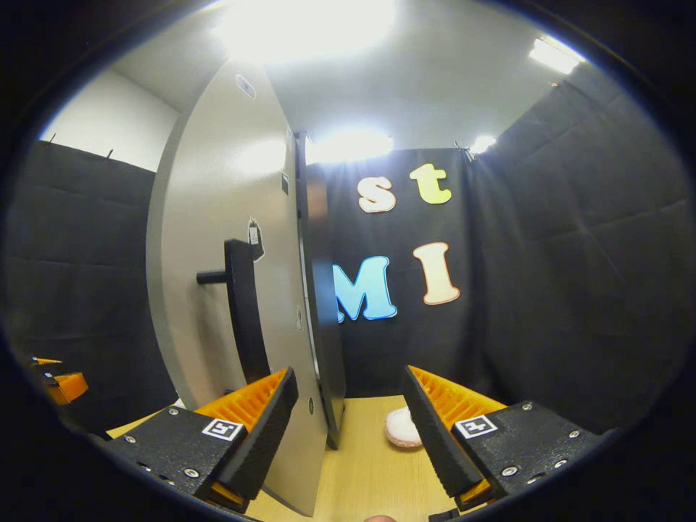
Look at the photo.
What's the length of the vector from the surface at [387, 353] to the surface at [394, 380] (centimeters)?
about 14.3 centimeters
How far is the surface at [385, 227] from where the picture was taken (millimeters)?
about 1044 millimeters
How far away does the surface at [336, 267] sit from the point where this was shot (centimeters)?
about 99.5 centimeters
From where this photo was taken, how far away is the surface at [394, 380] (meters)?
about 0.810 meters
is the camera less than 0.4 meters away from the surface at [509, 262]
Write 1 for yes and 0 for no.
0
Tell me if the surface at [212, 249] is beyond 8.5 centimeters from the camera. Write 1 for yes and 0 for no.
1
